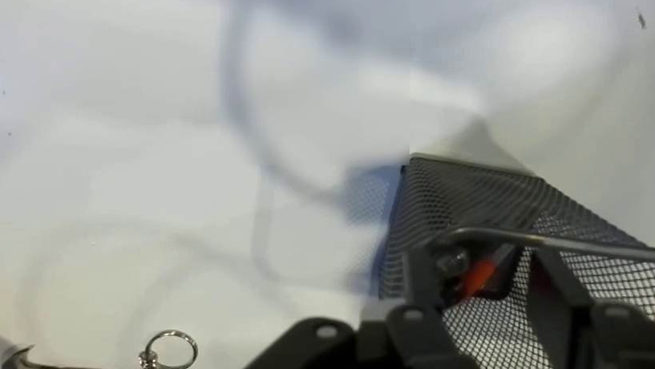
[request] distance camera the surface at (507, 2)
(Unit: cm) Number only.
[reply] 25.1
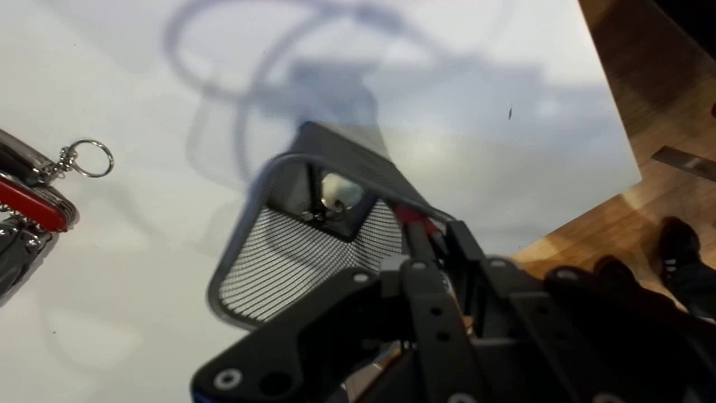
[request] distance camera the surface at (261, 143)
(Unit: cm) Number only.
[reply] 27.4
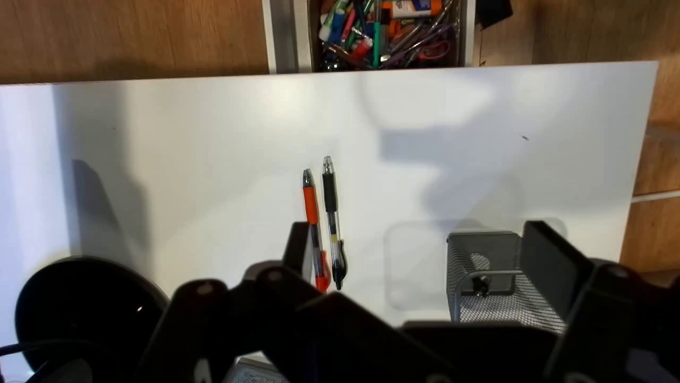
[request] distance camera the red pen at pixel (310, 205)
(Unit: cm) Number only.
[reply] 39.6
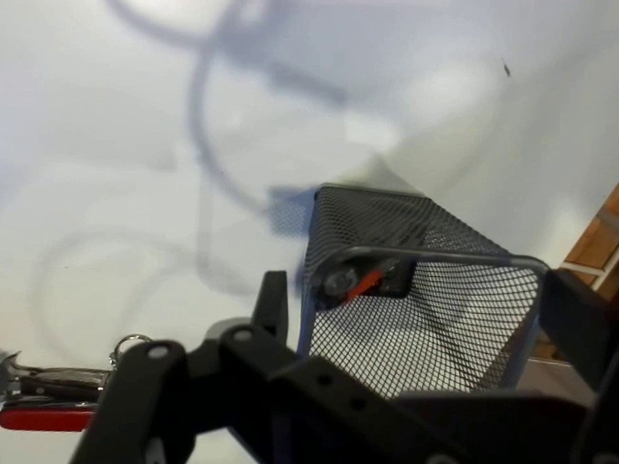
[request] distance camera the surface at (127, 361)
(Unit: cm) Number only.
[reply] 10.6
